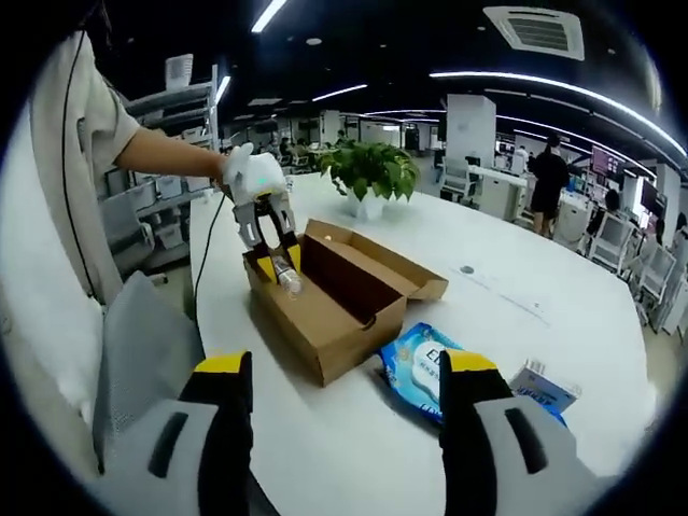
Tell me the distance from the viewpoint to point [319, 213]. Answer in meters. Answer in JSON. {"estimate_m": 0.91}
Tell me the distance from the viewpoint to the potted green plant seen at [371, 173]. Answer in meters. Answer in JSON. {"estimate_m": 0.73}
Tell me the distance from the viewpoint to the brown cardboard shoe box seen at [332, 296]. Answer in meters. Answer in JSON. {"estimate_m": 0.45}
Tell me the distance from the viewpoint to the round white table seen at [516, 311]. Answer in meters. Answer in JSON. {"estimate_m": 0.38}
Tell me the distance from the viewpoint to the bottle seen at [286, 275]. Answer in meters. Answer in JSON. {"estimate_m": 0.32}
